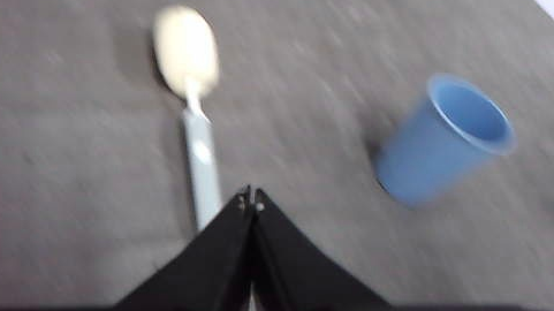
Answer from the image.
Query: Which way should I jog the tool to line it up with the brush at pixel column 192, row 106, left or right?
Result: Left
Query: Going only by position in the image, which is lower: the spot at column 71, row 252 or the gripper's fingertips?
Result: The spot at column 71, row 252
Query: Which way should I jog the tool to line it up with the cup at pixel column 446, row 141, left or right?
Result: Right
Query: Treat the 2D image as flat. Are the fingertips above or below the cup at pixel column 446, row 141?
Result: Below
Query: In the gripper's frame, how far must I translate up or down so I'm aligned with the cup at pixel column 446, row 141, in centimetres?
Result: Down by 11.2 centimetres
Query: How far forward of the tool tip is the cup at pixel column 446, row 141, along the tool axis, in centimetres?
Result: 28.2 centimetres
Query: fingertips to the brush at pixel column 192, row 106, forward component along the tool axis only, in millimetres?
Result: 303 millimetres
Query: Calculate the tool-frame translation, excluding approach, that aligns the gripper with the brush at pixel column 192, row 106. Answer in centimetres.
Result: Left by 4.9 centimetres; down by 8.9 centimetres
